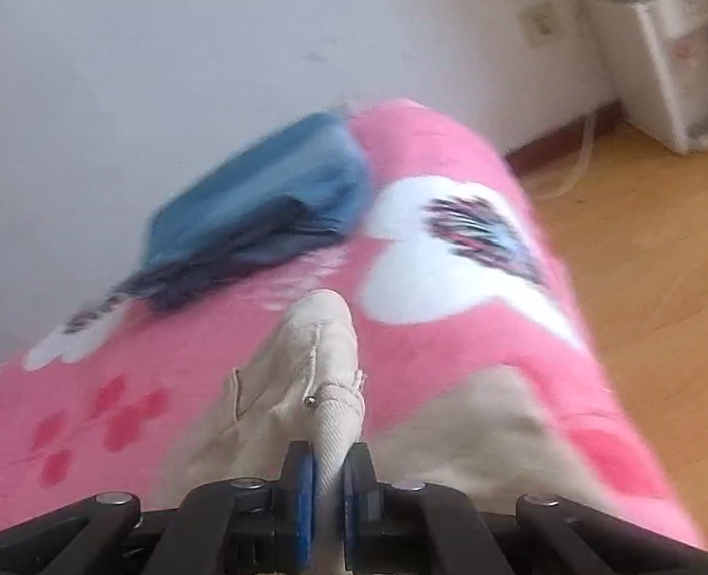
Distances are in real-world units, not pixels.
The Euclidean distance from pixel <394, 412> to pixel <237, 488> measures 0.229 m.
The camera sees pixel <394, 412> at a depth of 0.317 m.
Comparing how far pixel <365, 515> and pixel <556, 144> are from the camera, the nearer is pixel <365, 515>.
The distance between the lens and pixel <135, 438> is 0.429 m.
